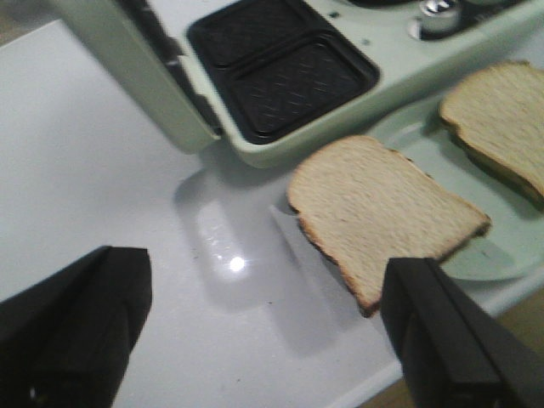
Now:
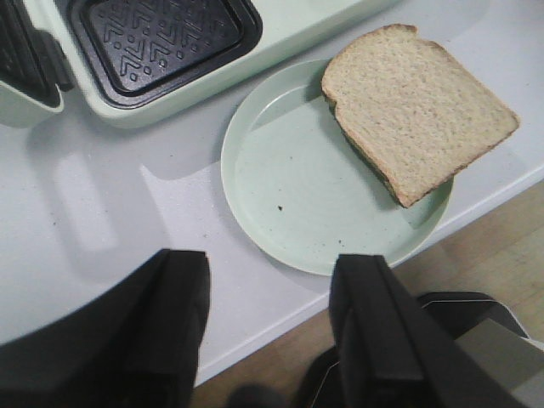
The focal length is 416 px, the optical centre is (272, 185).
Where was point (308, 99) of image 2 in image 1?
[426, 135]
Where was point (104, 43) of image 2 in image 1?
[247, 105]
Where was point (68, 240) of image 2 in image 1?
[207, 273]
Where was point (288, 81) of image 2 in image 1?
[405, 121]
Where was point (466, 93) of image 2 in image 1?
out of view
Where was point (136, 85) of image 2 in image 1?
[271, 128]
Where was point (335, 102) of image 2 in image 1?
[457, 126]
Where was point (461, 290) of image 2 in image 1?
out of view
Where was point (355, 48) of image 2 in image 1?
[469, 83]
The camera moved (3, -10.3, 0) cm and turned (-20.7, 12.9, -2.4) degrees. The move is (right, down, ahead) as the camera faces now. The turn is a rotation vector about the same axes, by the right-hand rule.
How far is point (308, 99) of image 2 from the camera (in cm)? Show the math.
Match in image 1: (426, 135)
Lens distortion: small
Corrected for the turn = (426, 135) rotated by (20.7, -12.9, 2.4) degrees = (342, -19)
Parallax in y = -19 - 99 = -118 px
Pixels from centre = -19 - 185 = -204 px
Depth = (focal length · move down - pixels from centre · move ahead) / parallax = (416 · (-10.3) - (-204) · 0) / (-118) = (-4284.8 - 0) / (-118) = -4284.8 / (-118) = 36.3 cm
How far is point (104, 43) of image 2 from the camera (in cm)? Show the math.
Match in image 1: (247, 105)
Lens distortion: small
Corrected for the turn = (247, 105) rotated by (20.7, -12.9, 2.4) degrees = (145, -83)
Parallax in y = -83 - 43 = -126 px
Pixels from centre = -83 - 185 = -268 px
Depth = (focal length · move down - pixels from centre · move ahead) / parallax = (416 · (-10.3) - (-268) · 0) / (-126) = (-4284.8 - 0) / (-126) = -4284.8 / (-126) = 34.0 cm
